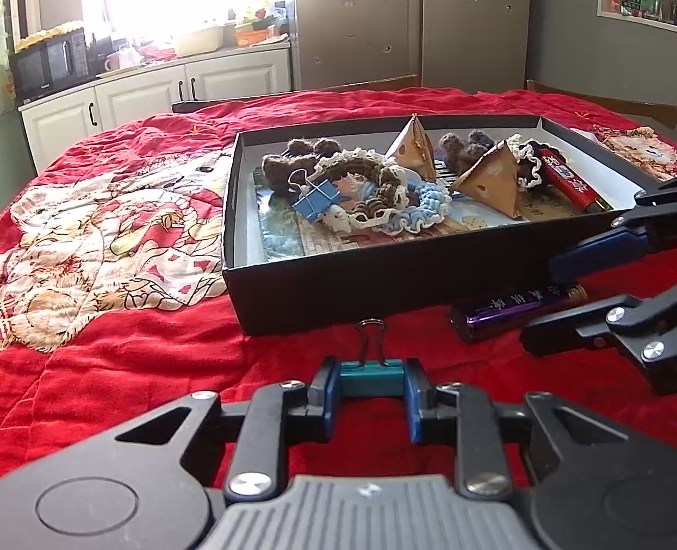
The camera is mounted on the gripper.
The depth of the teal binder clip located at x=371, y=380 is 13.5 cm.
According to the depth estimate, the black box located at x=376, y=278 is 18.5 cm from the camera.
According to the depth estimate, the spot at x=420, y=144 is 28.4 cm from the camera.
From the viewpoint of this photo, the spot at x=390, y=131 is 36.4 cm away.
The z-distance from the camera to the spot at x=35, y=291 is 23.0 cm.
